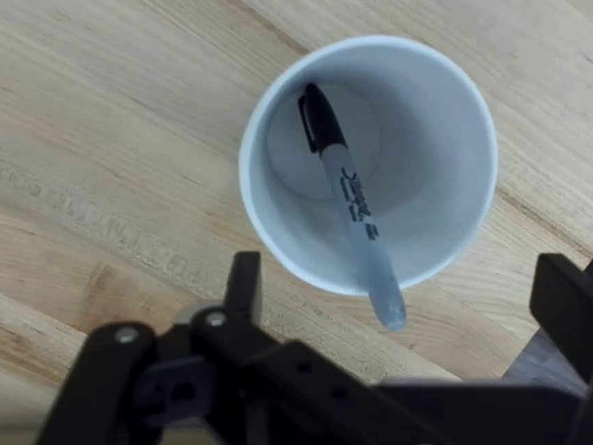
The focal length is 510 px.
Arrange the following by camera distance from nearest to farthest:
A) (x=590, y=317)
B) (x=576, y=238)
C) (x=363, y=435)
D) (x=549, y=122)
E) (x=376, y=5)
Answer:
1. (x=363, y=435)
2. (x=590, y=317)
3. (x=376, y=5)
4. (x=549, y=122)
5. (x=576, y=238)

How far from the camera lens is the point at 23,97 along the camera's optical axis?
0.251m

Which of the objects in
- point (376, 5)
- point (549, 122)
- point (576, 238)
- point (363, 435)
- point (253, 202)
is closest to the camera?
point (363, 435)

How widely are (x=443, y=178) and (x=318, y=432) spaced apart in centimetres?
14.4

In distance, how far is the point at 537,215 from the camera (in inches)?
11.75

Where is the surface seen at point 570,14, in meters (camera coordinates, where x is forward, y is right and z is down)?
(0.270, 0.148, -0.113)

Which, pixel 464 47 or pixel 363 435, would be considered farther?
pixel 464 47

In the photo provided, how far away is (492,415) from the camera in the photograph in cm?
8.9

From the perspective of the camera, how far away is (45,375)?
28.7 cm

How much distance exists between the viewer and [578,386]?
1410mm

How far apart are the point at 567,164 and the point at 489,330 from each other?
0.111 metres

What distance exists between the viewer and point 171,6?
0.813 feet

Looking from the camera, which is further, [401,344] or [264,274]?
[401,344]

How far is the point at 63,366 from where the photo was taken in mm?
287

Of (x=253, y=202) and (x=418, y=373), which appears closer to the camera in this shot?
(x=253, y=202)

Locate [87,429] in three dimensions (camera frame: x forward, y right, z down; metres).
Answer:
(0.083, -0.034, 0.033)

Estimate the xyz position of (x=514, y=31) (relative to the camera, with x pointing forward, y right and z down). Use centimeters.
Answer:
(26.9, 11.7, -10.3)

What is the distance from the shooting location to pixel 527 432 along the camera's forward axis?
0.085m

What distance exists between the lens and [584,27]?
27.3cm

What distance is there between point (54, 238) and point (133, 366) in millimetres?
198

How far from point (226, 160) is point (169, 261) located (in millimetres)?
64

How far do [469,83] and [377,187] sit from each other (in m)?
0.098

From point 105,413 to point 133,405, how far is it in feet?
0.039
